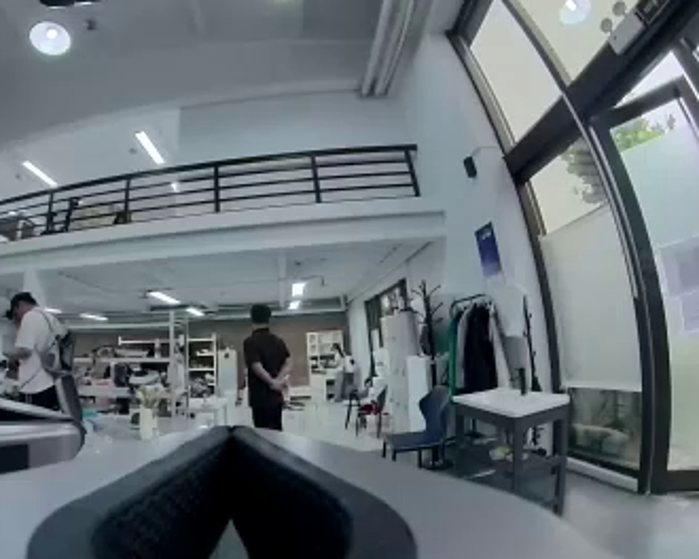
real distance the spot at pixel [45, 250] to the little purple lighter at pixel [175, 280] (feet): not in frame
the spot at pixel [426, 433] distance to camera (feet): 8.7
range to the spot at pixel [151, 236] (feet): 10.4
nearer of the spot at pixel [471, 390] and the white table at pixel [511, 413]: white table at pixel [511, 413]
